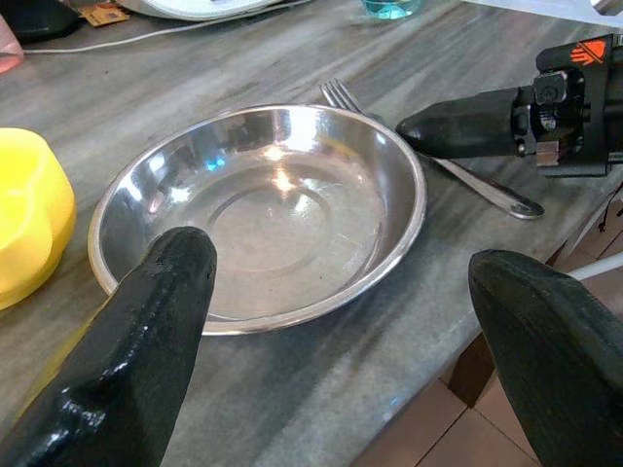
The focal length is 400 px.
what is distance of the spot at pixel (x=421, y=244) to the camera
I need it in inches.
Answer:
7.7
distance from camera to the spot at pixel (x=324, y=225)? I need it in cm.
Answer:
20.9
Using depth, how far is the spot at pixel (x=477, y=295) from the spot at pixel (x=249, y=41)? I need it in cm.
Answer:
39.5
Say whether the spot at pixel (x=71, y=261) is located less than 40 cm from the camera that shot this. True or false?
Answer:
True
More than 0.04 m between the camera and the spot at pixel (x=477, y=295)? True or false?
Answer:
True
